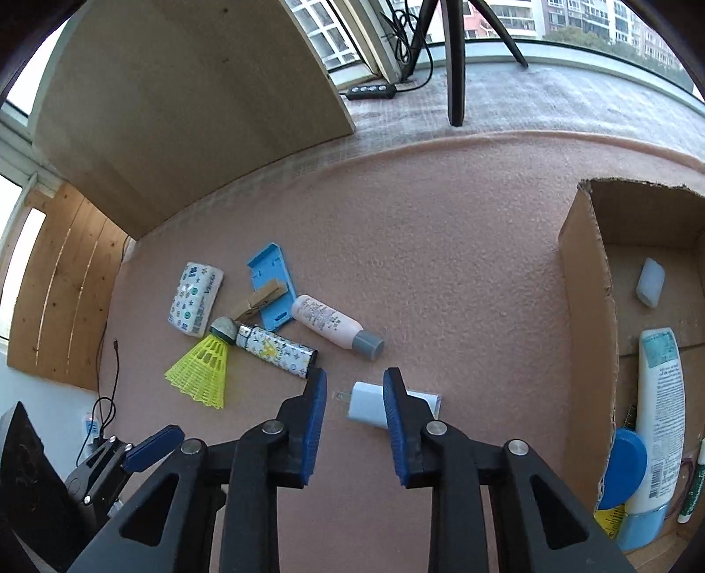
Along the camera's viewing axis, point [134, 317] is 37 centimeters out.
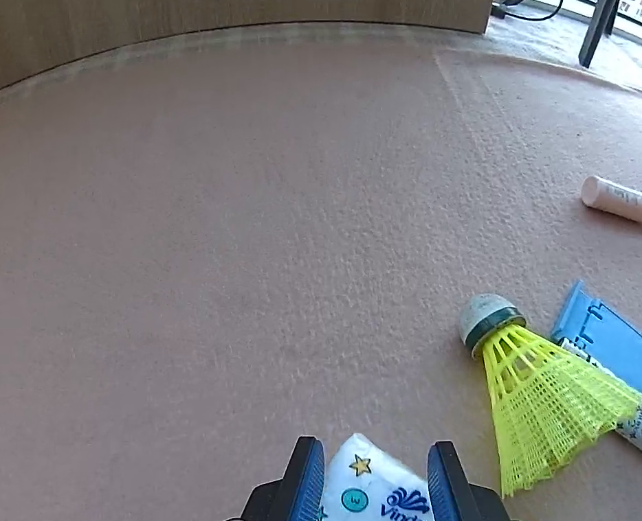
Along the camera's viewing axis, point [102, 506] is 13 centimeters out.
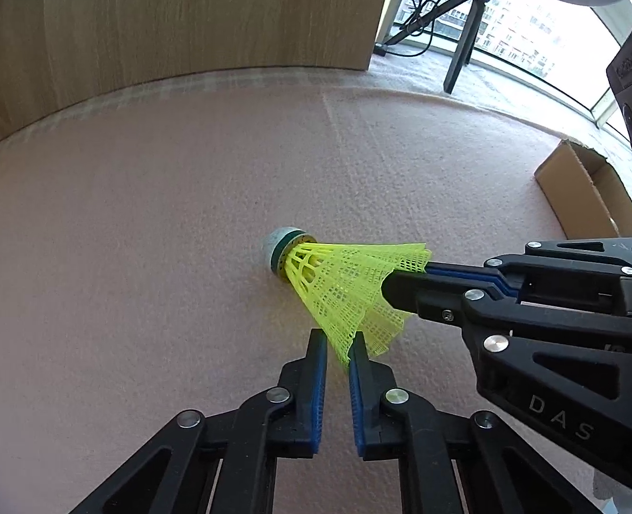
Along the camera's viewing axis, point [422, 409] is 7 centimeters out.
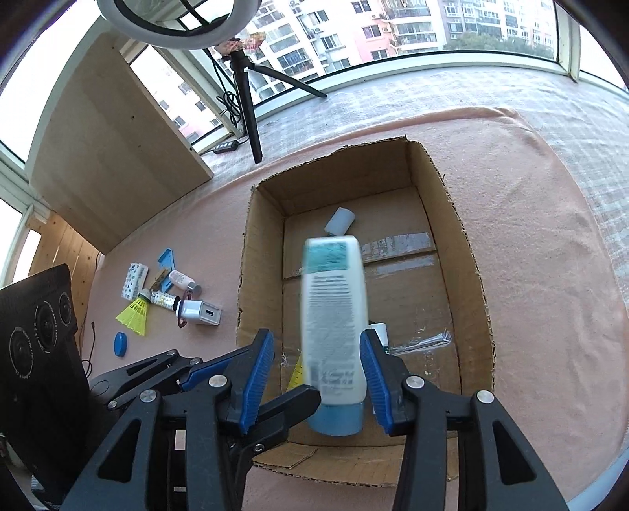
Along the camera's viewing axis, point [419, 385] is 7 centimeters out.
